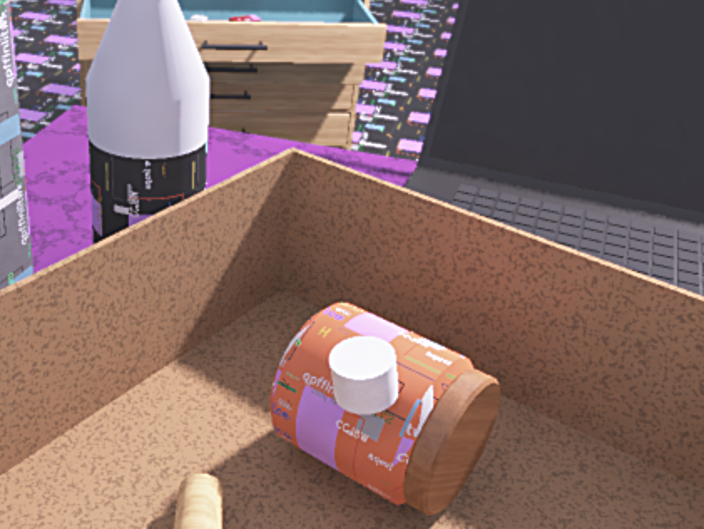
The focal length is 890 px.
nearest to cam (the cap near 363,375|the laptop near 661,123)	cap
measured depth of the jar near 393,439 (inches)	18.2
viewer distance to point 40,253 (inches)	27.4
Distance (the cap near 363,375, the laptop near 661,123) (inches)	20.9
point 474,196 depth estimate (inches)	33.2
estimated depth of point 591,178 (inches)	34.0
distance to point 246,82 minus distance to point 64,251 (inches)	49.8
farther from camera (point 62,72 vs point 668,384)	point 62,72
